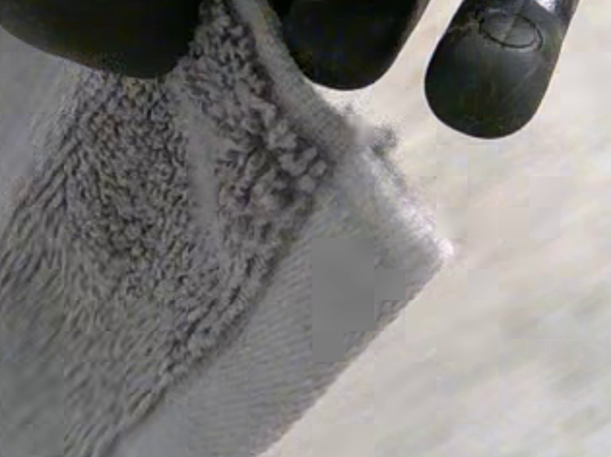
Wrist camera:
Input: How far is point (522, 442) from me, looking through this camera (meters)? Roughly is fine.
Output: 0.52
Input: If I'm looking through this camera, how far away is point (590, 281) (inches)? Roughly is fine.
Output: 21
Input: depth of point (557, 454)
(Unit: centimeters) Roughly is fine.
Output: 52
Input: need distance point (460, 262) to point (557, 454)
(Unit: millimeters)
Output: 134
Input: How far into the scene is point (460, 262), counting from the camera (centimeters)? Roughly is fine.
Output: 53
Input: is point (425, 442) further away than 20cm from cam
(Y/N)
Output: Y
